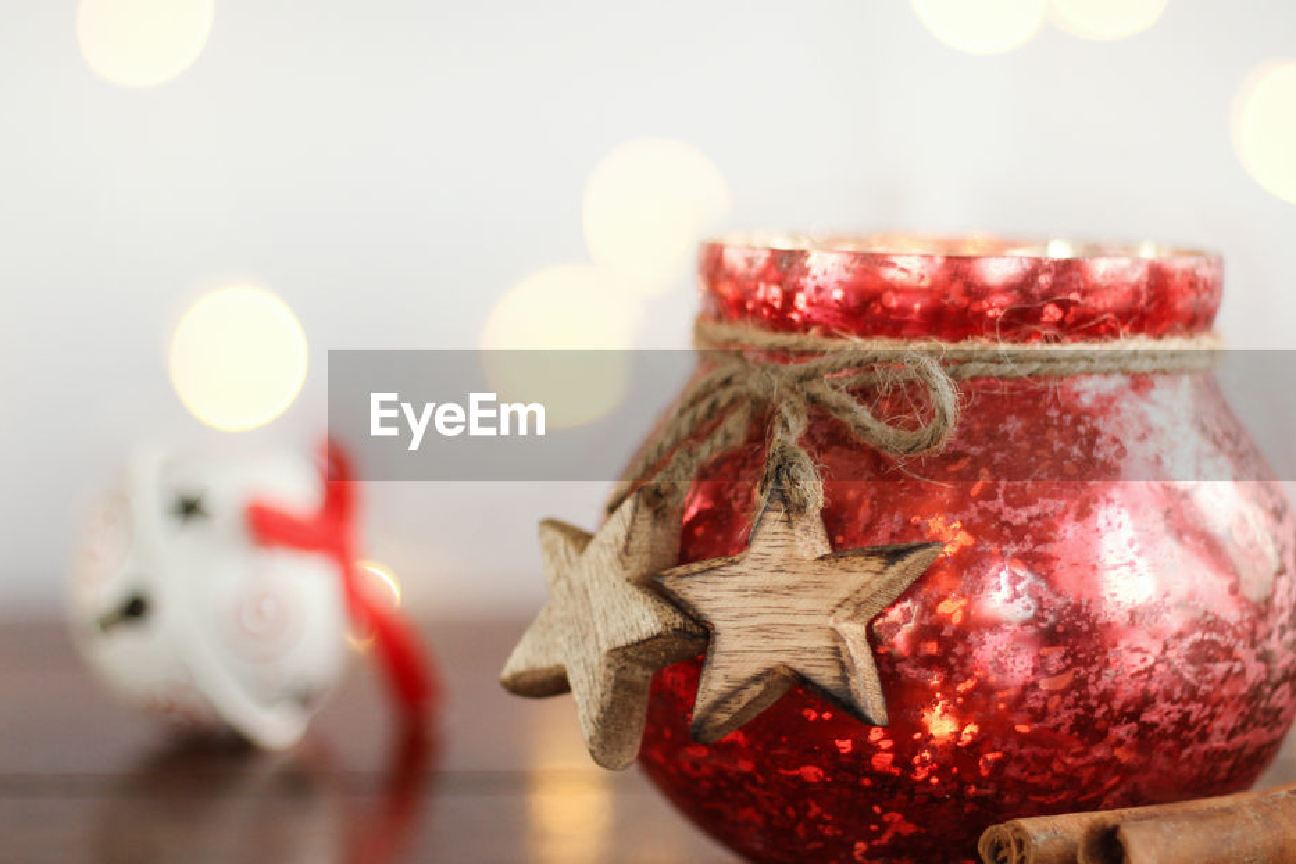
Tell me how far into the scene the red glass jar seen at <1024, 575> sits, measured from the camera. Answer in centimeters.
34.4 cm.
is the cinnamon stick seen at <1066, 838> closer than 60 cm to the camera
Yep.
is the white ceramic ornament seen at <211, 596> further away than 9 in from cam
Yep.
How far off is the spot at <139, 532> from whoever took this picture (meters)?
0.466 m.
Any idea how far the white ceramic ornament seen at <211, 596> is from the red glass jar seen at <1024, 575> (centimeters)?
17.8 cm.
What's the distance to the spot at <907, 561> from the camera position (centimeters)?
33.9 cm.
